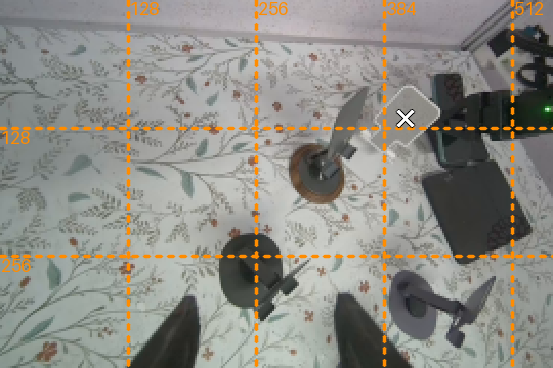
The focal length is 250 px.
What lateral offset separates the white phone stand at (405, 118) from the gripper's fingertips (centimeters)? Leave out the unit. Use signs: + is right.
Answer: 20.5
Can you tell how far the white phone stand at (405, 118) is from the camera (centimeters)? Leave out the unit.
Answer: 36.7
